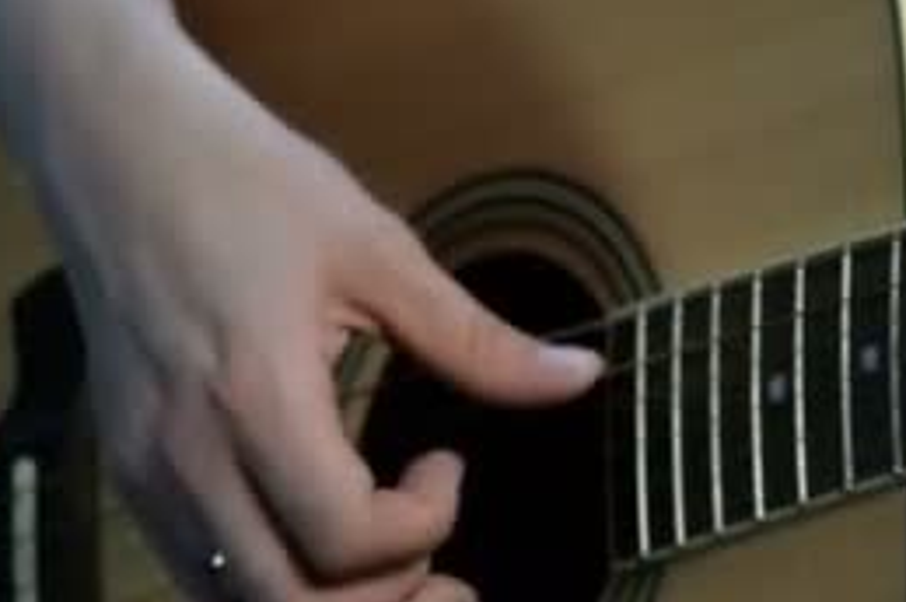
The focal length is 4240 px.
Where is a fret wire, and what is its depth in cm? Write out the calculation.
Location: (715, 407)
Edges: (715, 285), (715, 530)
Size in pixels = 530 - 285 = 245 px
Real size: about 5.2 cm
Depth = focal length * real size / size in pixels = 4240 * 5.2 / 245 = 90.0 cm
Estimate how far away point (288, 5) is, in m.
1.017
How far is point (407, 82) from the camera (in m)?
0.989
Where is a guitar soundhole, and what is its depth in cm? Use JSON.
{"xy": [501, 505], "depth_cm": 95.3}
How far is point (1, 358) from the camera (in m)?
1.051
